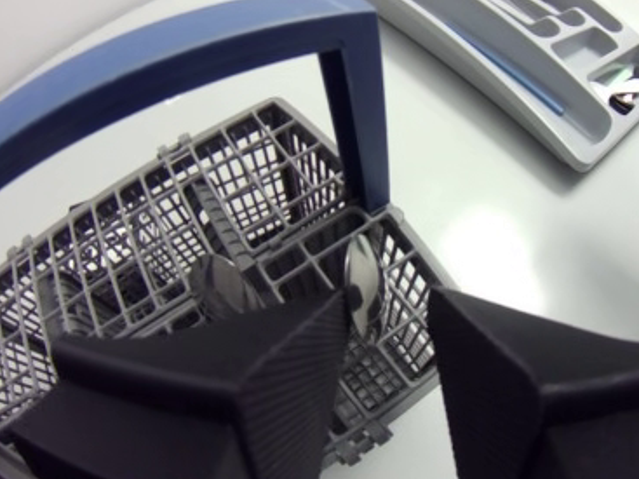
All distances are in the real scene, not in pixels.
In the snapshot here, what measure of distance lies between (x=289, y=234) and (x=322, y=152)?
0.04 meters

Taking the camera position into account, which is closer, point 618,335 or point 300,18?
point 300,18

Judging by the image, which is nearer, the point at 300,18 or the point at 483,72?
the point at 300,18

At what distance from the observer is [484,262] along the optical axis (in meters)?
0.26

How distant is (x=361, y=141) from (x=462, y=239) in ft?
0.62

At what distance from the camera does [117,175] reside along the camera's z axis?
0.33 metres

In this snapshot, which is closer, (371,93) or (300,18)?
(300,18)

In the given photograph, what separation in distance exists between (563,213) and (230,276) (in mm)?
272

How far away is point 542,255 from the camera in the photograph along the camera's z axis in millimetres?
260

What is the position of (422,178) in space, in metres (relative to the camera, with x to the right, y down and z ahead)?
(0.080, -0.048, 0.300)

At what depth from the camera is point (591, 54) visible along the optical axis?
35.2cm

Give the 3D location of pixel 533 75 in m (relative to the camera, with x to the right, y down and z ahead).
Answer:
(0.215, -0.165, 0.333)

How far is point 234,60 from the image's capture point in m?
0.07

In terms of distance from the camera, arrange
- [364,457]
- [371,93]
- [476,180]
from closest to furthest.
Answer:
[371,93] < [364,457] < [476,180]

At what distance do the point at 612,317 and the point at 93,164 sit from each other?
46.8 cm

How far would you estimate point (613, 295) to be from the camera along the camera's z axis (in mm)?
237

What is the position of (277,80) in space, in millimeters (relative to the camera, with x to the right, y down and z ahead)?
(-45, -154, 367)

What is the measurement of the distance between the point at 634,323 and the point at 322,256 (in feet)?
0.83

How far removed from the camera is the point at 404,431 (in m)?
0.22

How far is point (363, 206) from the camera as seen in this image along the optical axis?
0.15 metres

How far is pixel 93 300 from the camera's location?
5.85 inches

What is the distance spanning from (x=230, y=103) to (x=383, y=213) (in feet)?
0.87

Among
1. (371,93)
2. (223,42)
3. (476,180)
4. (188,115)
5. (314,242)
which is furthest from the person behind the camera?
(188,115)
